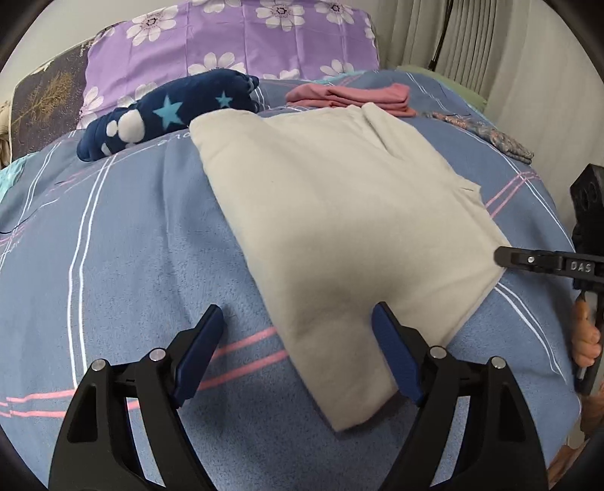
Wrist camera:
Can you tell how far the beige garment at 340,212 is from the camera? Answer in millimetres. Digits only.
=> 145
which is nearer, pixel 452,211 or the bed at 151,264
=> bed at 151,264
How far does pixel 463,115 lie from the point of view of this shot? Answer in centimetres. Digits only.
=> 57.4
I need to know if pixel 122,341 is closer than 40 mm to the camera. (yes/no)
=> no
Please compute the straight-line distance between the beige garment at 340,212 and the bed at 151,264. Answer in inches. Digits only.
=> 4.9
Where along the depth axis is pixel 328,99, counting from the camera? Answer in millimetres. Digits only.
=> 319
